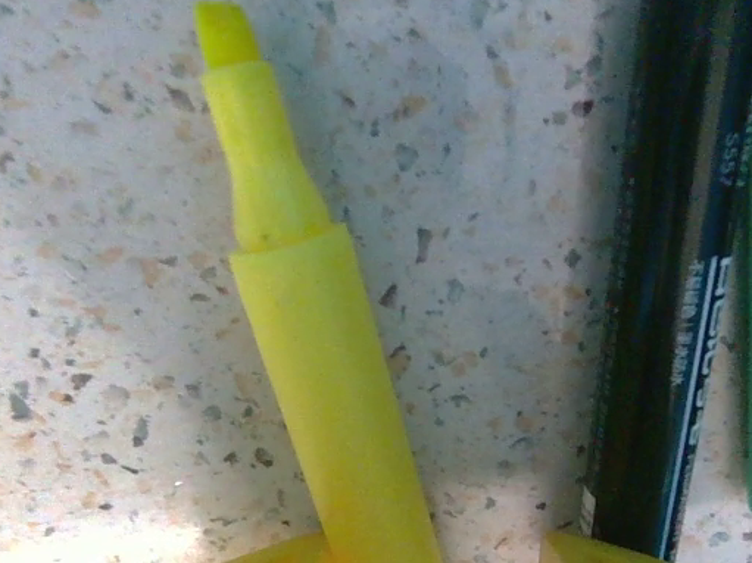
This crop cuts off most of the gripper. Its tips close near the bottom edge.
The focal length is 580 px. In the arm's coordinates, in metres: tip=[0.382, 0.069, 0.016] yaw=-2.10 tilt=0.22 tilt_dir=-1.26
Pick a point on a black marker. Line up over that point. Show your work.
Black marker: pixel (695, 93)
Where the gripper would land: (438, 562)
Gap right in the image ~ 0.028 m
Gap up in the image ~ 0.069 m
Image right, in the arm's axes = (cos(yaw), sin(yaw)) = (cos(-2.10), sin(-2.10)) = (-0.505, -0.863)
Image up, in the arm's axes = (-sin(yaw), cos(yaw)) = (0.863, -0.505)
Move = gap right * image right + gap up * image up = 0.028 * (-0.505, -0.863) + 0.069 * (0.863, -0.505) = (0.045, -0.059) m
Goal = tip + move = (0.382, 0.069) + (0.045, -0.059) = (0.427, 0.010) m
Distance to move = sqrt(0.045**2 + (-0.059)**2) = 0.074 m
Already lined up (within 0.02 m)? 0.074 >= 0.02, so no
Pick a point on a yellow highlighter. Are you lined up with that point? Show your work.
Yellow highlighter: pixel (296, 269)
Where the gripper would land: (438, 562)
Gap right in the image ~ -0.018 m
Gap up in the image ~ 0.050 m
Image right, in the arm's axes = (cos(yaw), sin(yaw)) = (cos(-2.10), sin(-2.10)) = (-0.505, -0.863)
Image up, in the arm's axes = (-sin(yaw), cos(yaw)) = (0.863, -0.505)
Move = gap right * image right + gap up * image up = -0.018 * (-0.505, -0.863) + 0.050 * (0.863, -0.505) = (0.052, -0.010) m
Goal = tip + move = (0.382, 0.069) + (0.052, -0.010) = (0.434, 0.059) m
Distance to move = sqrt(0.052**2 + (-0.010)**2) = 0.053 m
Lined up (within 0.02 m)? 0.053 >= 0.02, so no
